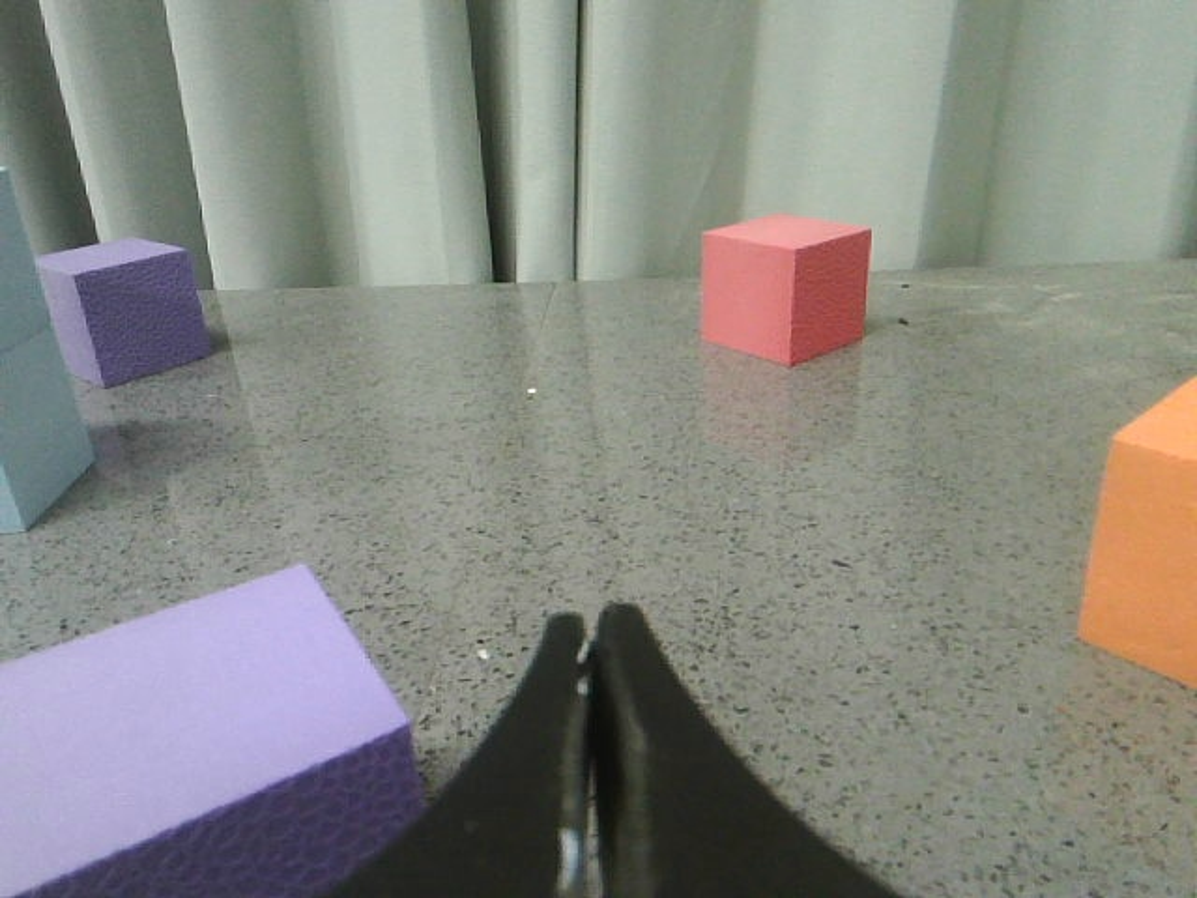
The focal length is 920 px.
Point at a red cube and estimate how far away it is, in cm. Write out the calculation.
Pixel: (782, 275)
Opposite edges: (701, 282), (865, 296)
Size in pixels = sqrt((865 - 701)^2 + (296 - 282)^2) = 165 px
Real size ≈ 8.5 cm
Distance from the camera = focal length * real size / size in pixels = 920 * 8.5 / 165 = 47.4 cm
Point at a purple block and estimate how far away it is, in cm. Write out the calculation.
Pixel: (126, 313)
Opposite edges: (108, 243), (141, 375)
Size in pixels = sqrt((141 - 108)^2 + (375 - 243)^2) = 136 px
Real size ≈ 7.5 cm
Distance from the camera = focal length * real size / size in pixels = 920 * 7.5 / 136 = 50.7 cm
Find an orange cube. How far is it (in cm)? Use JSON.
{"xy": [1141, 584], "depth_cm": 24.0}
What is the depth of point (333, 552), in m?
0.318
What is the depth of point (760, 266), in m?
0.457
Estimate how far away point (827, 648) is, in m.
0.258
